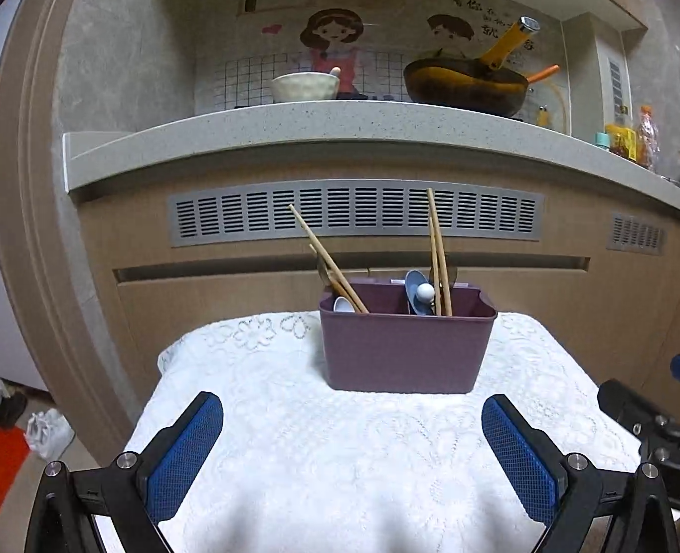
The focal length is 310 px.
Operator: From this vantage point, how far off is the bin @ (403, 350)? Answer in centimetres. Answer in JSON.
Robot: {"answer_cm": 30.8}
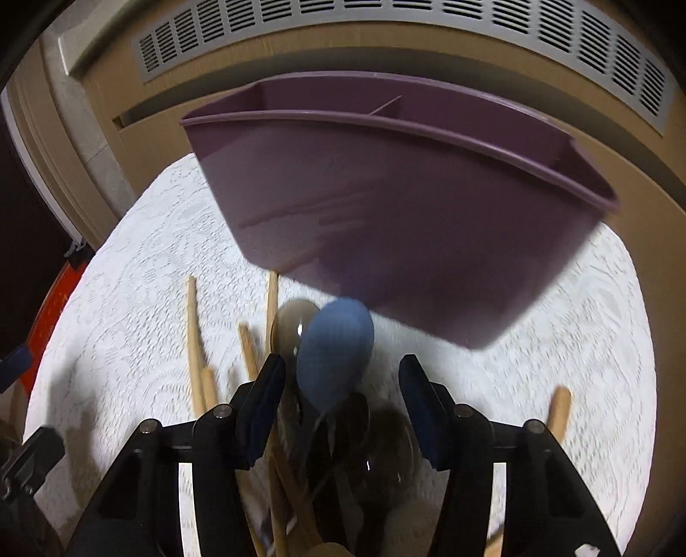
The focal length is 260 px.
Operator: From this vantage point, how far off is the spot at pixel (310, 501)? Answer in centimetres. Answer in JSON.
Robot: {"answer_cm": 8.7}
